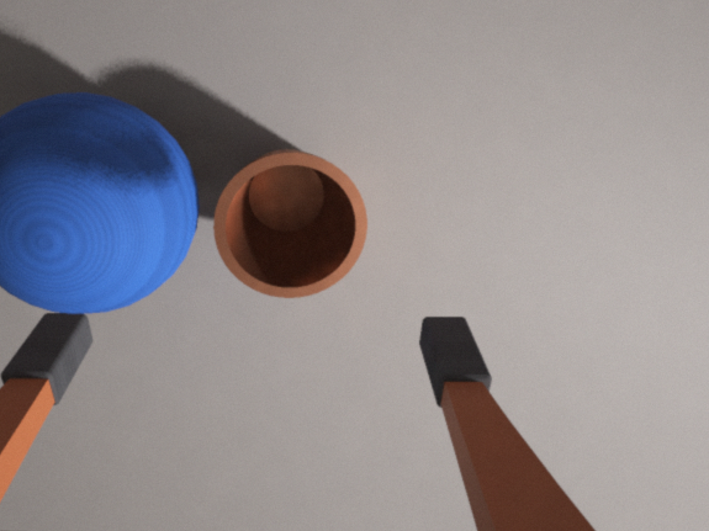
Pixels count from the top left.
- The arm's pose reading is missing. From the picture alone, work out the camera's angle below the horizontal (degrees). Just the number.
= 65
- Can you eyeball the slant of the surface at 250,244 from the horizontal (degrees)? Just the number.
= 81
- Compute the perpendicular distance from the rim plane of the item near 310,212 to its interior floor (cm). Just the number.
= 3.8
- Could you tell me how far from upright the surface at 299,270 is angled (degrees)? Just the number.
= 9
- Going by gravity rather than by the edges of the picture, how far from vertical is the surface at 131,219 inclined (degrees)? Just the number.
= 53
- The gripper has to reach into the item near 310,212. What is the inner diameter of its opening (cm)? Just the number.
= 4.0
